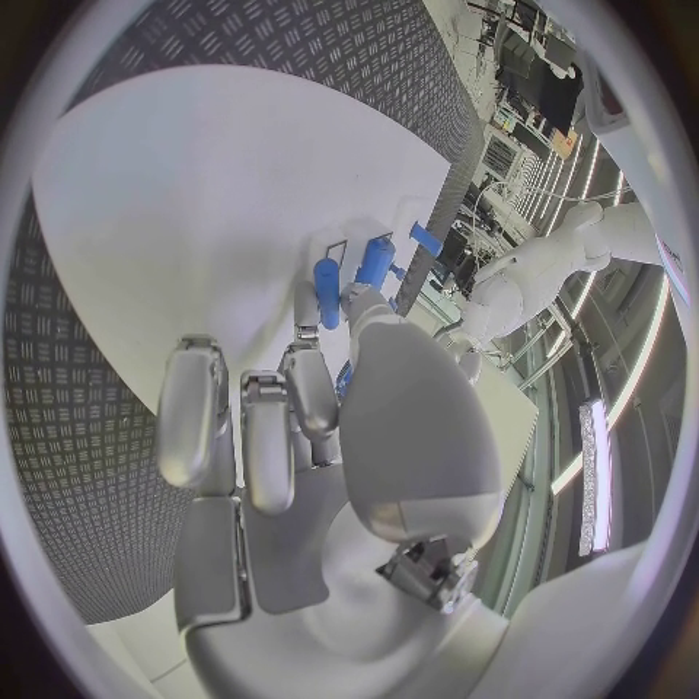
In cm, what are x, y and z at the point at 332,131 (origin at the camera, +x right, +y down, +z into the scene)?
(-0.5, -8.7, 7.6)

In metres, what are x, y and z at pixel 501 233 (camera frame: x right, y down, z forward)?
(0.626, -0.362, 0.572)

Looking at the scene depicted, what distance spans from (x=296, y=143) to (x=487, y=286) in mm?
368

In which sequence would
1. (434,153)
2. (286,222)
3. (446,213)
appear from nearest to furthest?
(286,222), (434,153), (446,213)

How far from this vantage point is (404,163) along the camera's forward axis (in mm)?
138

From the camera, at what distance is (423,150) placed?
15.0cm

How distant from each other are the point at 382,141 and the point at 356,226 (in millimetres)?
54

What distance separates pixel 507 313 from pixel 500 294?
0.098 feet

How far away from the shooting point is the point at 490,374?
1.055 metres

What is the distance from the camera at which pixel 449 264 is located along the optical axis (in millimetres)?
1542

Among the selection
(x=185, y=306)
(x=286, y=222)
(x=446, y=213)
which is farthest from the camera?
(x=446, y=213)

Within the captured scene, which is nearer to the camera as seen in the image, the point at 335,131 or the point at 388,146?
the point at 335,131

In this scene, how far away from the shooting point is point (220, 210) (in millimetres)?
60

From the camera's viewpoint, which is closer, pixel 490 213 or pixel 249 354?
pixel 249 354

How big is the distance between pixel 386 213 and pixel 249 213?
0.132 meters

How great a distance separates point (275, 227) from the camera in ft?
0.283

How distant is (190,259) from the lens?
0.197 ft

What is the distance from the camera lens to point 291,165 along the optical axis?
2.86 inches

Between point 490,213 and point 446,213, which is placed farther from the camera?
point 490,213

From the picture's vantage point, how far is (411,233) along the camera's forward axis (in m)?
0.226

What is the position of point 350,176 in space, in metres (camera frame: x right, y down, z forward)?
(0.005, -0.085, 0.104)

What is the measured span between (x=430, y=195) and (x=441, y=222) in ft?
0.653
